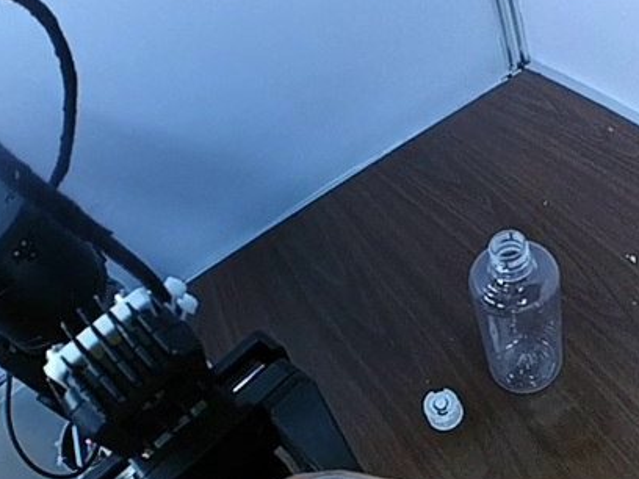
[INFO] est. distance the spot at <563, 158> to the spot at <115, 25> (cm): 55.7
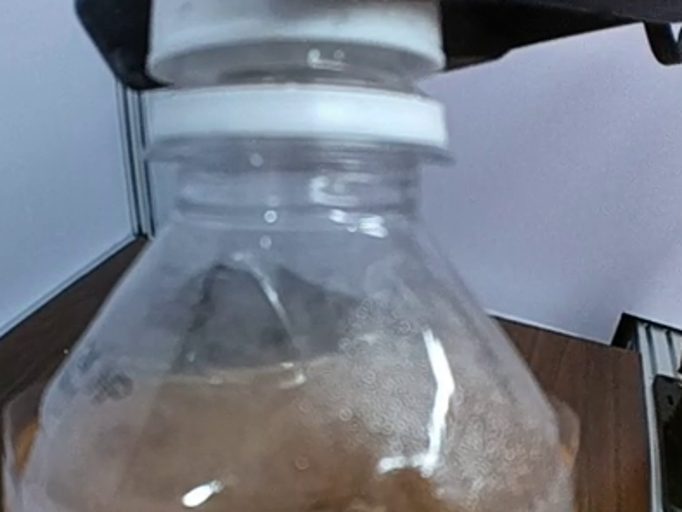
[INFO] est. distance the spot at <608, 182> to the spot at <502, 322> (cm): 21.2
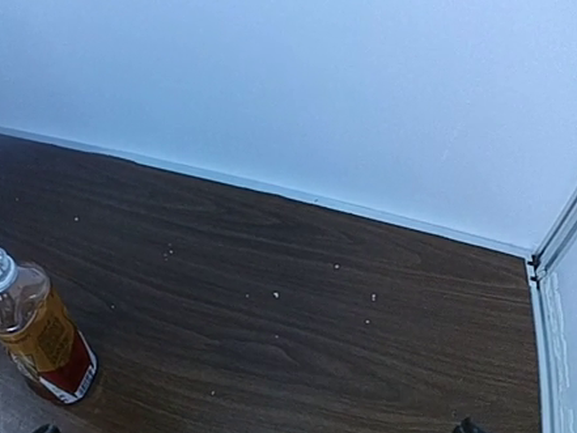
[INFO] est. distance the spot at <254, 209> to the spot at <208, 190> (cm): 7.3
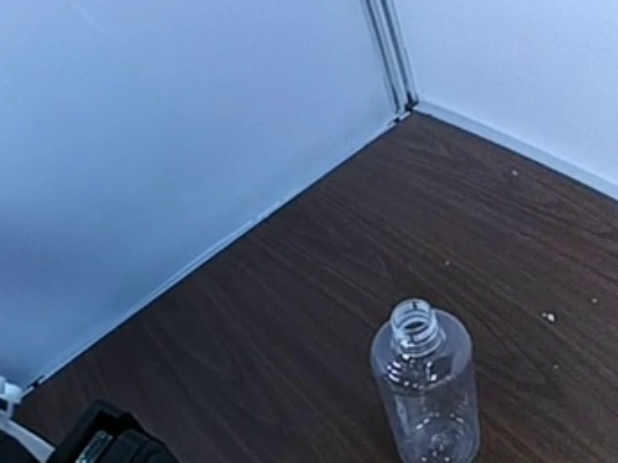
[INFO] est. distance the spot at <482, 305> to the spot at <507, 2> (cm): 33.0
